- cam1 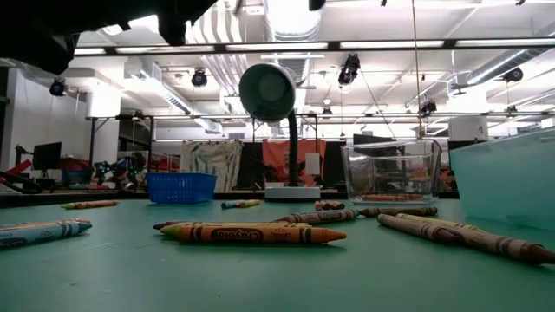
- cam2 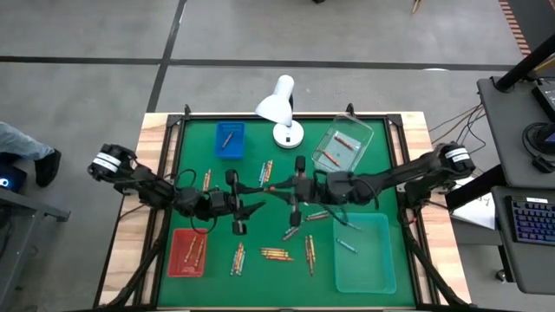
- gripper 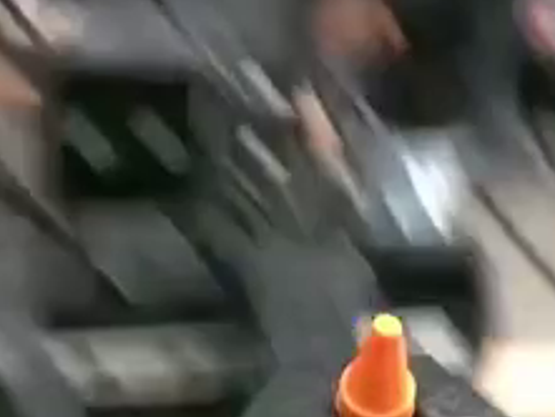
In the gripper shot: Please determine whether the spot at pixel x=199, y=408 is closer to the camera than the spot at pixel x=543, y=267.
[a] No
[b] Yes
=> b
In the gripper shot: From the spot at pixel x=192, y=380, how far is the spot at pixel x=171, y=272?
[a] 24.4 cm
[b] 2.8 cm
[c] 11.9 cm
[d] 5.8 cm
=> b
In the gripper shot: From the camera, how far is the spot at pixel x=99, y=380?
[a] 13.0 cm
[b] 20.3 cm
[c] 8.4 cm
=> b
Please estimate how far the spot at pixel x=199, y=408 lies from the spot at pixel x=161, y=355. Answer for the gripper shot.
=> 1.6 cm
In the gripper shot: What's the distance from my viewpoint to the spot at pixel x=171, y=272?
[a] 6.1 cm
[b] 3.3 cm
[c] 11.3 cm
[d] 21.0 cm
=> d
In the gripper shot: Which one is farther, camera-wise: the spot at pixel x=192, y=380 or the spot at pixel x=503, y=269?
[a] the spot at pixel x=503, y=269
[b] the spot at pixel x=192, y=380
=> a
